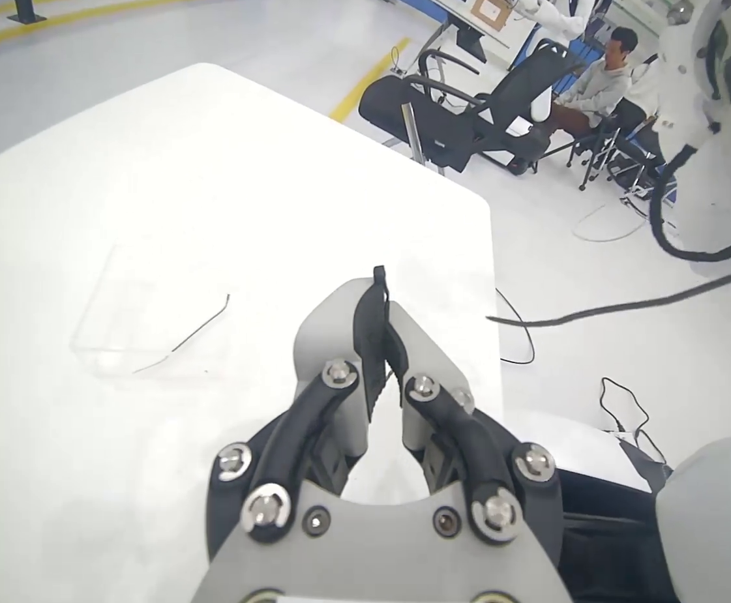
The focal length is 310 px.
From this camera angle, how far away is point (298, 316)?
1.047 ft

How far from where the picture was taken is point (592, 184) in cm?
281.3

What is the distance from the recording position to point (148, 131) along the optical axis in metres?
0.395

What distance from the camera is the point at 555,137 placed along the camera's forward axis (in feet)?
9.007

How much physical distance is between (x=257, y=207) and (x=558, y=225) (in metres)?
2.309

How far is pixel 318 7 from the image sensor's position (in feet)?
10.391

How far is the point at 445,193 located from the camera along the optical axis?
22.39 inches

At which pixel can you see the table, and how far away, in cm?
(89, 187), 31.7 cm

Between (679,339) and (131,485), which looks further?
(679,339)

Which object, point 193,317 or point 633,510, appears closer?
point 193,317

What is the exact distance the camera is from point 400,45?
332.9 cm

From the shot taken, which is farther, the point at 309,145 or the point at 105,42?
the point at 105,42

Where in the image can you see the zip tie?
(381,277)

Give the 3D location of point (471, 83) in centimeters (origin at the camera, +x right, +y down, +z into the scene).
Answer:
(59.0, -122.5, 167.6)

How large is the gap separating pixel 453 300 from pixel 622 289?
2.160 metres

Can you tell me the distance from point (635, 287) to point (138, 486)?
2667 millimetres

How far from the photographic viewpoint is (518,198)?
2145mm

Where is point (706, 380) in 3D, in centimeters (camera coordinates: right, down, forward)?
(206.3, 48.1, 164.5)

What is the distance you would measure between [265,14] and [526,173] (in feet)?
8.471
